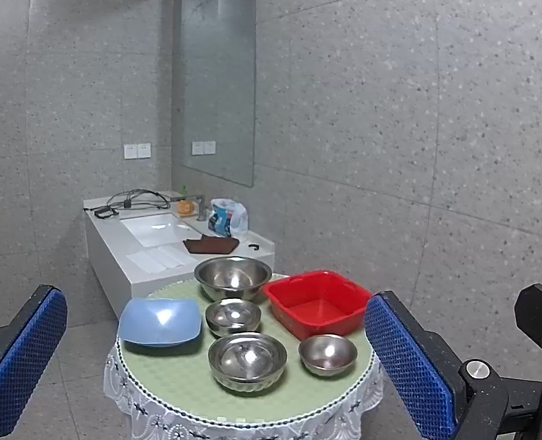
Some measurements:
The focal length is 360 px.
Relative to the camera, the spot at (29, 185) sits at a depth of one hundred eighty-four centimetres.
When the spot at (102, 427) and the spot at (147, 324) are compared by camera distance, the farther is the spot at (102, 427).
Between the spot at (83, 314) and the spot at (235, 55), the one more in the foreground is the spot at (235, 55).
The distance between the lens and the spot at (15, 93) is one hundred sixty-four centimetres.
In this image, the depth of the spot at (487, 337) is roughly eighty-five centimetres.
